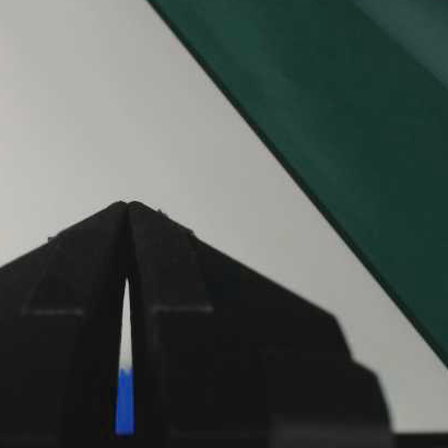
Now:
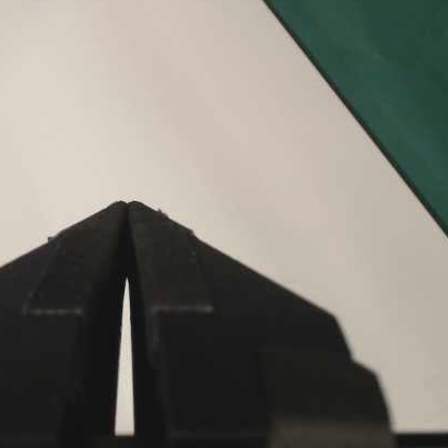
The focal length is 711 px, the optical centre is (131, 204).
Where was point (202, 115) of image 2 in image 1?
[129, 158]
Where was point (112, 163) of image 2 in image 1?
[46, 210]
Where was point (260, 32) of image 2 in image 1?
[178, 73]
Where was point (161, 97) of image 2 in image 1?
[88, 143]
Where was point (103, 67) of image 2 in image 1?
[31, 116]
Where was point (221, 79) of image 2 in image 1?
[144, 121]
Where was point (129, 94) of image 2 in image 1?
[58, 141]
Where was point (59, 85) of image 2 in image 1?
out of view
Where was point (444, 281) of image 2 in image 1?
[360, 302]
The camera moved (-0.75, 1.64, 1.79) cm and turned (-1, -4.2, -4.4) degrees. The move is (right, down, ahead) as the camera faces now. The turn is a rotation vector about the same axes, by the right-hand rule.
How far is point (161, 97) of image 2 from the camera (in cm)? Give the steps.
Same point in image 1: (88, 143)
Lens distortion: small
Corrected for the turn = (88, 143) rotated by (1, 4.2, 4.4) degrees = (145, 129)
Disparity in y = 129 - 97 = 32 px
Pixels from centre = 129 - 204 = -75 px
Depth = (focal length × move down - pixels from centre × move ahead) / disparity = (711 × 1.64 - (-75) × 1.79) / 32 = (1166.04 - (-134.25)) / 32 = 1300.29 / 32 = 40.6 cm
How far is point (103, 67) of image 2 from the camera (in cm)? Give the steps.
Same point in image 1: (31, 116)
Lens distortion: small
Corrected for the turn = (31, 116) rotated by (1, 4.2, 4.4) degrees = (91, 99)
Disparity in y = 99 - 67 = 32 px
Pixels from centre = 99 - 204 = -105 px
Depth = (focal length × move down - pixels from centre × move ahead) / disparity = (711 × 1.64 - (-105) × 1.79) / 32 = (1166.04 - (-187.95)) / 32 = 1353.99 / 32 = 42.3 cm
